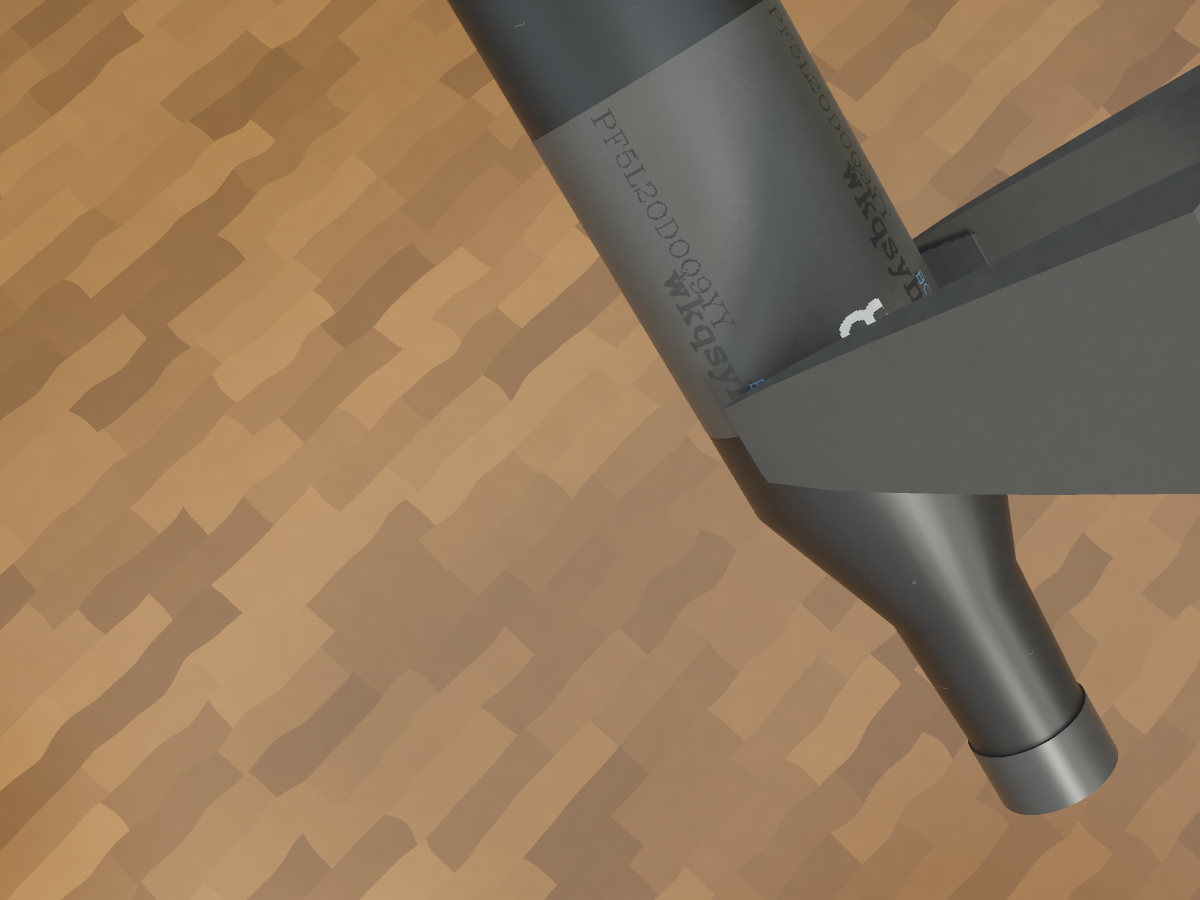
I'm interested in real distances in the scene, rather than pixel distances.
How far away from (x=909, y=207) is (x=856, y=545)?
1.351m

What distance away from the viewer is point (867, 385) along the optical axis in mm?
279

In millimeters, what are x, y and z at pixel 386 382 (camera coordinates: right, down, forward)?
(-215, -68, 1552)

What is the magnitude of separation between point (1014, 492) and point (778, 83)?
0.097 metres

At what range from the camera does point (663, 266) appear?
0.315 m

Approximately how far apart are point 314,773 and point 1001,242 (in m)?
1.188

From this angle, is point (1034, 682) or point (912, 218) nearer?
point (1034, 682)

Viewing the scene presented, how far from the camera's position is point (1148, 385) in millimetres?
233

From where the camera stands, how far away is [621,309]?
62.27 inches

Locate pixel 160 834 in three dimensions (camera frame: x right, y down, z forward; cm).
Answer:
(-39.9, 34.9, 139.9)

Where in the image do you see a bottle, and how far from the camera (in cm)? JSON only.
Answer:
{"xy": [765, 284], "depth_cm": 31.0}

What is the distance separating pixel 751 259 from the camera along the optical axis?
0.309 m

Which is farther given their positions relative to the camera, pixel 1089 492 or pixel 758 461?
pixel 758 461

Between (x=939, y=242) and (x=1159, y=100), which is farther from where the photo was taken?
(x=939, y=242)

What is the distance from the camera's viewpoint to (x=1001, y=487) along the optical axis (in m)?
0.269

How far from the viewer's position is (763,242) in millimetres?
308

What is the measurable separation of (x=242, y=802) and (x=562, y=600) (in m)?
0.348

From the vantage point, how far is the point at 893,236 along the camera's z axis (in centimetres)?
32.1
